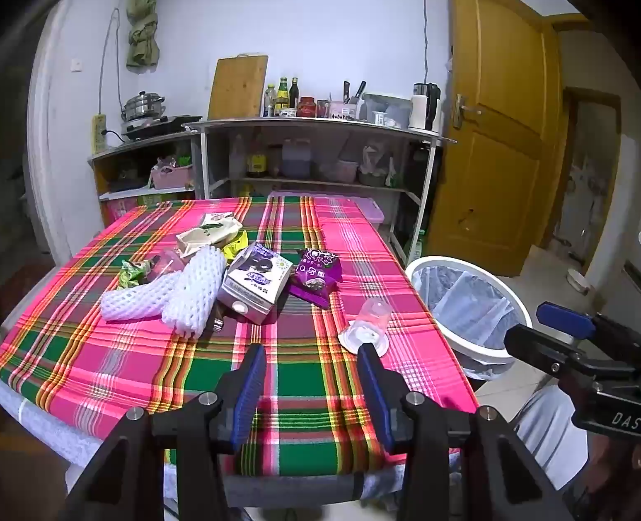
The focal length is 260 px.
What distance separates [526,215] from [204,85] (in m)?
2.135

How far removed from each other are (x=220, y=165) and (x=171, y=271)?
1153 mm

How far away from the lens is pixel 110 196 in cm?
104.0

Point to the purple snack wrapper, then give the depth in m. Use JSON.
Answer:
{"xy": [317, 279], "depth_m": 0.275}

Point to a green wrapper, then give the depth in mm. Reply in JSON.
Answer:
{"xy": [132, 273], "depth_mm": 236}

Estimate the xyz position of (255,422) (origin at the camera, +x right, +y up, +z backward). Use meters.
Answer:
(-0.046, -0.113, -0.150)

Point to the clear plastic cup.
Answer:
[368, 325]

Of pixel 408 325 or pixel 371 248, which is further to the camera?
pixel 371 248

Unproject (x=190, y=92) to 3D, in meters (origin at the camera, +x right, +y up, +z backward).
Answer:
(-0.790, 1.078, -1.187)

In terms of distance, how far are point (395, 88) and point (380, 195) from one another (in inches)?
27.35

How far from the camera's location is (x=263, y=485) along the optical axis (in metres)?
0.111

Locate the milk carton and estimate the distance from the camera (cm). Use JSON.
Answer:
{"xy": [255, 283], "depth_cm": 22.5}

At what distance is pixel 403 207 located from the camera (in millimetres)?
1440

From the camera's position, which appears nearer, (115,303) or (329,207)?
(115,303)

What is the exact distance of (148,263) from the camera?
25.5 centimetres

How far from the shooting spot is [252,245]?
0.875 ft

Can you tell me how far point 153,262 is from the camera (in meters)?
0.266

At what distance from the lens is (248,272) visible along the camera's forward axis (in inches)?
9.18

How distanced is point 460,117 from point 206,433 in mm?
1402

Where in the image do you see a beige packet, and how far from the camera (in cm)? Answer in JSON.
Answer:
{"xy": [207, 236], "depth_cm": 32.2}

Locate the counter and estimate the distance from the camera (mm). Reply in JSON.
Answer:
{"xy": [358, 242], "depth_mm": 419}

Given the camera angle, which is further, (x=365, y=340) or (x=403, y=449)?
(x=365, y=340)

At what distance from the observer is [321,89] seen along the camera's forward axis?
48.15 inches
